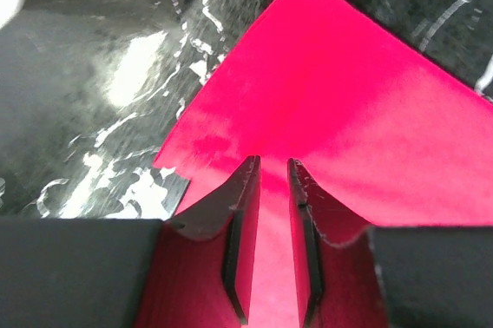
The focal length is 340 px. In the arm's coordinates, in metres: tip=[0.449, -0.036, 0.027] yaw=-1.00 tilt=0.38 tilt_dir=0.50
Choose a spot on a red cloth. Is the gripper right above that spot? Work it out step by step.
Red cloth: pixel (319, 88)
Where the gripper would land: (272, 154)
Error right in the image: about 0.019 m
Error up in the image: about 0.034 m
Image right, in the arm's axes = (cos(yaw), sin(yaw)) = (cos(-1.00), sin(-1.00)) = (0.540, -0.841)
Image up, in the arm's axes = (-sin(yaw), cos(yaw)) = (0.841, 0.540)
Move = error right * image right + error up * image up = 0.019 * (0.540, -0.841) + 0.034 * (0.841, 0.540) = (0.039, 0.002) m
New position = tip + move = (0.449, -0.036) + (0.039, 0.002) = (0.488, -0.034) m
Length of the move = sqrt(0.039^2 + 0.002^2) = 0.039 m
Lined up (within 0.02 m)? 0.039 >= 0.02, so no
